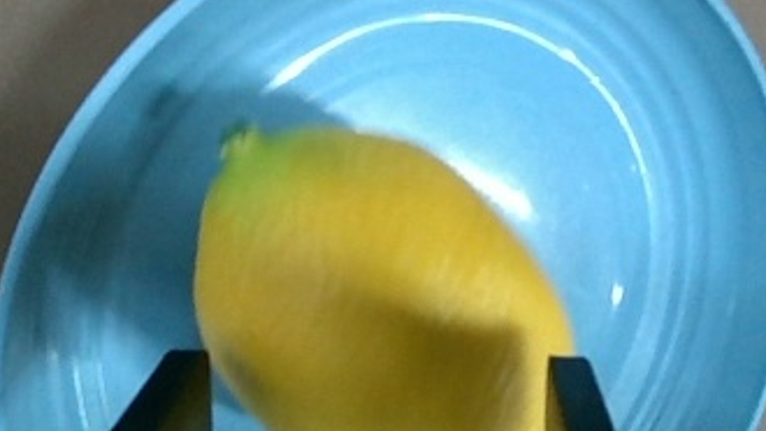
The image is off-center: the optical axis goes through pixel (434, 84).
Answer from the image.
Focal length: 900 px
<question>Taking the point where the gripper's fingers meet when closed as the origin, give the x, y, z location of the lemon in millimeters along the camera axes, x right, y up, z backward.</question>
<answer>[1, 24, 15]</answer>
